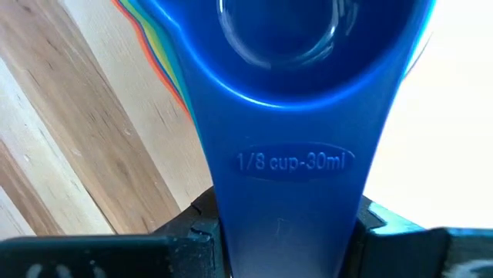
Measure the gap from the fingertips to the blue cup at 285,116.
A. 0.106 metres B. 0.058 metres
B.
